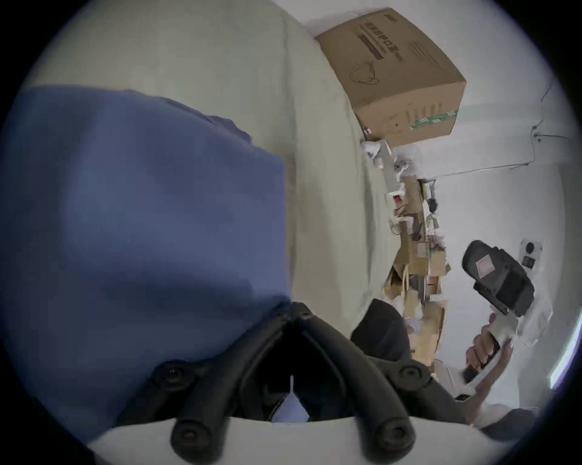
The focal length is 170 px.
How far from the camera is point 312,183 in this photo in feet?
0.65

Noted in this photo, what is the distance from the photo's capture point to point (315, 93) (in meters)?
0.26

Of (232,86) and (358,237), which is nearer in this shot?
(232,86)

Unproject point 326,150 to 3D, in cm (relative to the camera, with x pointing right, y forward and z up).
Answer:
(5.4, 24.3, 12.8)

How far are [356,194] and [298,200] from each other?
0.626ft

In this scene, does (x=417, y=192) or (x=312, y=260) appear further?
(x=417, y=192)

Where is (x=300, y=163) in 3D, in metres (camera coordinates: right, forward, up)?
(0.010, 0.186, 0.079)

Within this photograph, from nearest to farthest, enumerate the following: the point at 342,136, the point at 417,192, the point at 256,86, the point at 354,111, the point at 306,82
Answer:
the point at 256,86, the point at 306,82, the point at 342,136, the point at 354,111, the point at 417,192

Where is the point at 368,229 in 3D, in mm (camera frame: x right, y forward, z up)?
(163, 341, 9)

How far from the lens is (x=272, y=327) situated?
78mm

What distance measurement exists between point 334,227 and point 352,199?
98mm

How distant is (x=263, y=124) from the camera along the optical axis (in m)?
0.15

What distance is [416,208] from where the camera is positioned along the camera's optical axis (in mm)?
1403

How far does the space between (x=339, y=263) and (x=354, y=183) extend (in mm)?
178

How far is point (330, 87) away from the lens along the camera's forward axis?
0.35 meters

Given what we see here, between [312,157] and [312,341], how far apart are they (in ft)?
0.68

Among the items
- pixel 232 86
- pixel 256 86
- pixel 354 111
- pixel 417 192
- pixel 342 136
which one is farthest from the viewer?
pixel 417 192

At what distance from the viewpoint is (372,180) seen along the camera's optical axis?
45.2 cm

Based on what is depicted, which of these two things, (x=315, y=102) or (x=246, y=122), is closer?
(x=246, y=122)

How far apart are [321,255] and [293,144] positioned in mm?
132

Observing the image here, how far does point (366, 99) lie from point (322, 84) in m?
0.29

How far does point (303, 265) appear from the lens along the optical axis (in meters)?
0.17

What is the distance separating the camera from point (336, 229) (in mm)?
230
